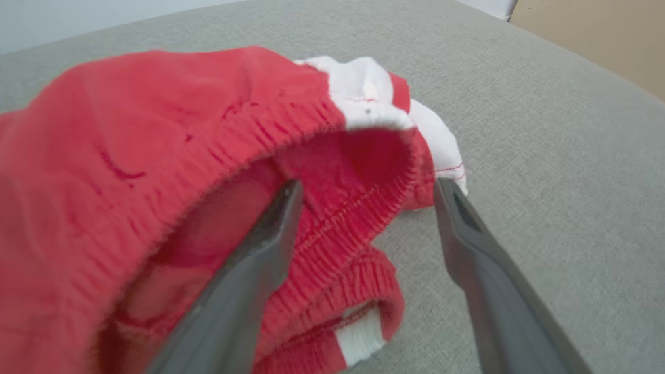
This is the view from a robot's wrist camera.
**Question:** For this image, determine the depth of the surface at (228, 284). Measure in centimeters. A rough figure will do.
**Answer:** 7 centimeters

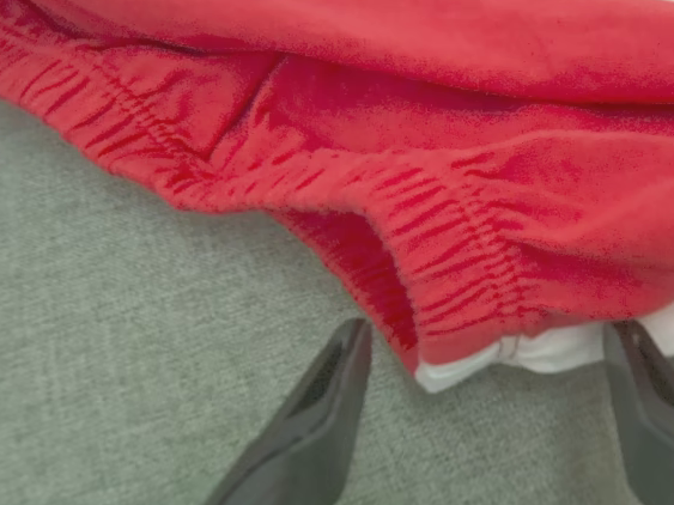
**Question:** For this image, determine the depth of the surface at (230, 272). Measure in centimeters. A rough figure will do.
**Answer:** 14 centimeters

